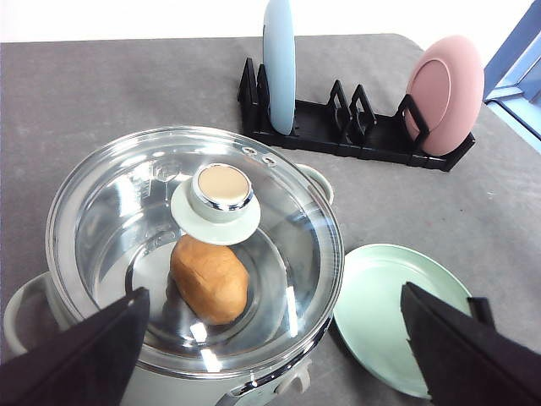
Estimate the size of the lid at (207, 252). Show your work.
Actual size ≈ 24.1 cm
Edges: (47, 252), (342, 252)
Size in pixels = 342 - 47 = 295 px
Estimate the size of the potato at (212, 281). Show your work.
Actual size ≈ 8.9 cm
Edges: (179, 239), (239, 314)
Size in pixels = sqrt((239 - 179)^2 + (314 - 239)^2) = 96 px
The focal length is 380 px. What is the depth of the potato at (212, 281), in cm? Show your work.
Depth = focal length * actual size / size in pixels = 380 * 8.9 / 96 = 35.2 cm
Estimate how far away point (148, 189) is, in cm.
39.0
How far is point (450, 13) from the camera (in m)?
1.12
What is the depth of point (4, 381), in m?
0.07
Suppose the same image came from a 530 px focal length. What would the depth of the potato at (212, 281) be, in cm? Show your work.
Depth = focal length * actual size / size in pixels = 530 * 8.9 / 96 = 49.1 cm
